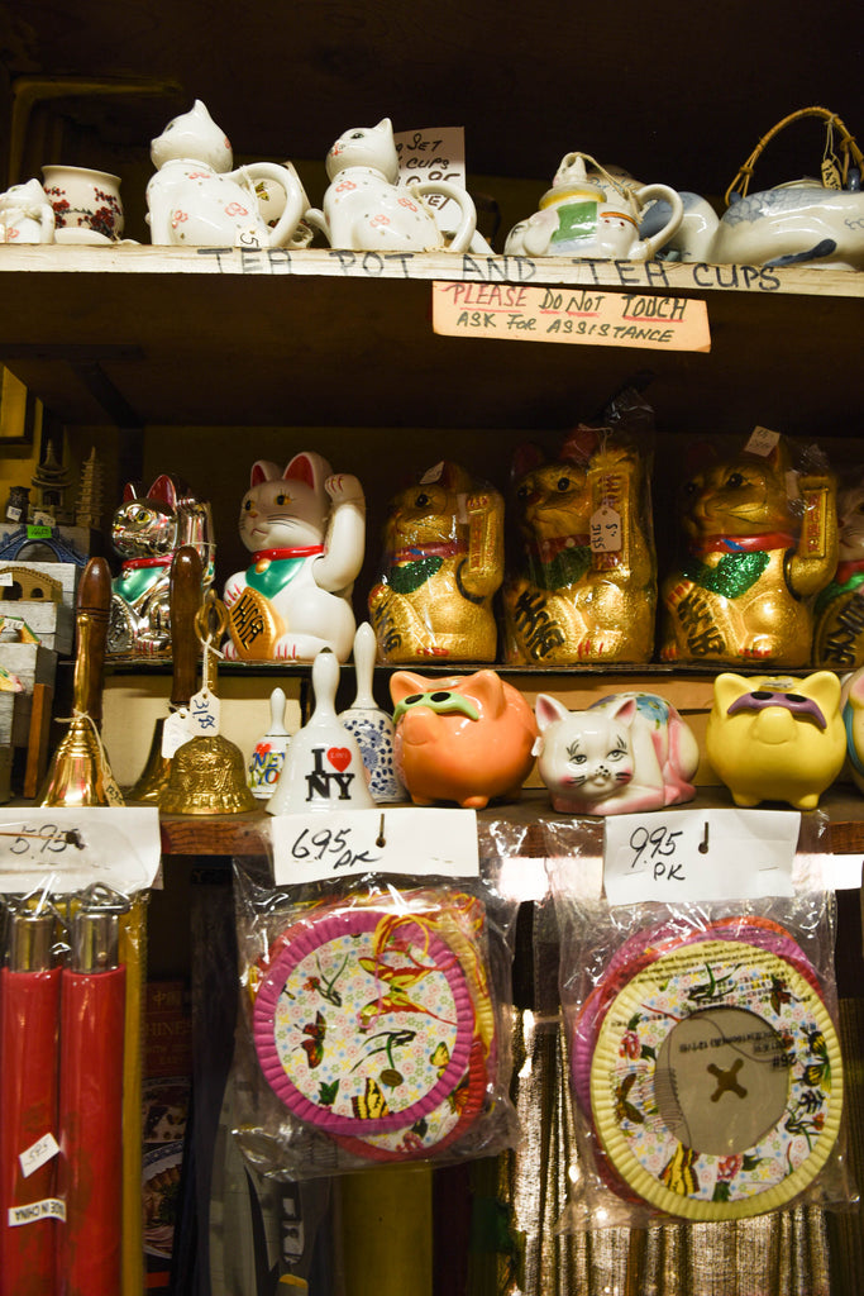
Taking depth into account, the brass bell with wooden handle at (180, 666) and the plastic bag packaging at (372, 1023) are 30.0 cm apart.
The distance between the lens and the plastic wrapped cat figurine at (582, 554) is 102.4 cm.
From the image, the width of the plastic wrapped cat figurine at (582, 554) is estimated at 12.0 cm.
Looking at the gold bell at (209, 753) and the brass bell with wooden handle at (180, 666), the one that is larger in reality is the brass bell with wooden handle.
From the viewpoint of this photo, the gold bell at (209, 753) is 87.0 cm away.
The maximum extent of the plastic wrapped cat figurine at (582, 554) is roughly 20.0 cm.
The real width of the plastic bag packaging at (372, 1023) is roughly 19.2 cm.
